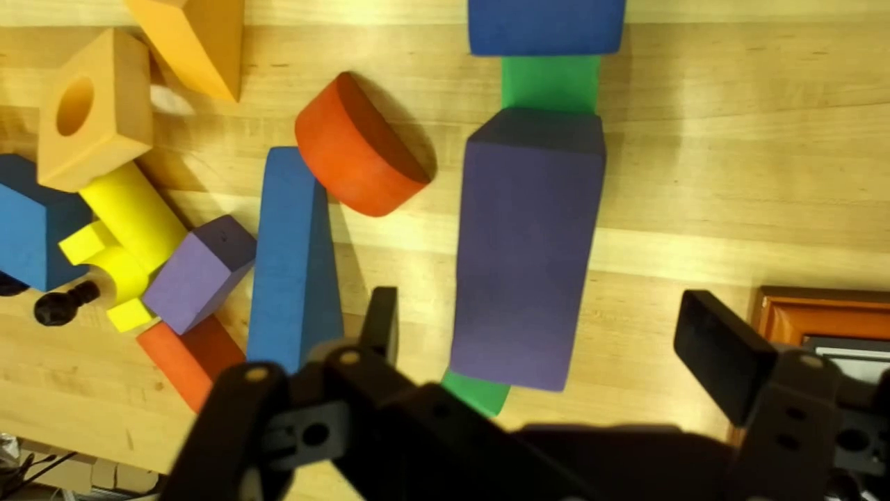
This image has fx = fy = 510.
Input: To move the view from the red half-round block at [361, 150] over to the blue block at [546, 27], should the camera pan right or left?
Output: right
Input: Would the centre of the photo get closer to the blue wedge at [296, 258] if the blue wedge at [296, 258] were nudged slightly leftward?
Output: no
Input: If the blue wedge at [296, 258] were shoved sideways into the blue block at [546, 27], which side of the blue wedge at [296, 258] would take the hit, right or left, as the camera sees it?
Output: right
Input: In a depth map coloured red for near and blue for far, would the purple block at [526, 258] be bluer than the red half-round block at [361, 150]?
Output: no
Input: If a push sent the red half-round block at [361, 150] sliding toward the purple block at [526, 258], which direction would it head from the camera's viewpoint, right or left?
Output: right
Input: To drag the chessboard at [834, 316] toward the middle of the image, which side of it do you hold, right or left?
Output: left
